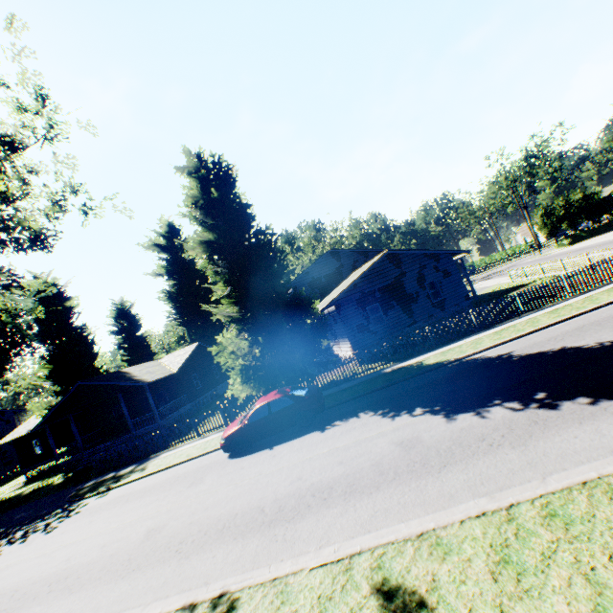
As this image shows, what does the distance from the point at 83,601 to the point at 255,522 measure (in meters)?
4.31

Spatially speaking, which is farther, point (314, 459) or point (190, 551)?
point (314, 459)

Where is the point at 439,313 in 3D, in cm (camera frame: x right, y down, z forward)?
(969, 52, 2239)

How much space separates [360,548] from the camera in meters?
5.30

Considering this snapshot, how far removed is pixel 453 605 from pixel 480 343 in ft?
40.7

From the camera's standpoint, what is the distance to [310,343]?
56.7 feet

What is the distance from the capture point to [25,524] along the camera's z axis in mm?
15484

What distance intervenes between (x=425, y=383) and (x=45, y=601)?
13108 mm

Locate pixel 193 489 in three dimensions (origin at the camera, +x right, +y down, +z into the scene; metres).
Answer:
(-4.08, 6.65, 11.12)

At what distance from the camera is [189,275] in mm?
42625

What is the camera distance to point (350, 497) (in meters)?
7.00

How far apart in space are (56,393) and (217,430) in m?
25.3

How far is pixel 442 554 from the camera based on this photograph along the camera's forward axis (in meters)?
4.57

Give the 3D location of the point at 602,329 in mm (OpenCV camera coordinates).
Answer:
(10133, 802, 10477)

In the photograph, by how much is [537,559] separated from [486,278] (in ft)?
164

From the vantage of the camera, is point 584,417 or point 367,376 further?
point 367,376

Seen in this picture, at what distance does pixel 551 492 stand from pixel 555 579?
1.54 m

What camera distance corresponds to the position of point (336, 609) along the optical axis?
14.4ft

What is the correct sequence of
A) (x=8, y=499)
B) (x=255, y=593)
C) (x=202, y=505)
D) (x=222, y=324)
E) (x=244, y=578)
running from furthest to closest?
(x=222, y=324) > (x=8, y=499) > (x=202, y=505) > (x=244, y=578) > (x=255, y=593)

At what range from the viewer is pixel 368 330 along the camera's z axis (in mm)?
21125

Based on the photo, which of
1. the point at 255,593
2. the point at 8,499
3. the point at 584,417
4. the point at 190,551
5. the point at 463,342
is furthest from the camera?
the point at 8,499

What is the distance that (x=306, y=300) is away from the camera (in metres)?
18.1
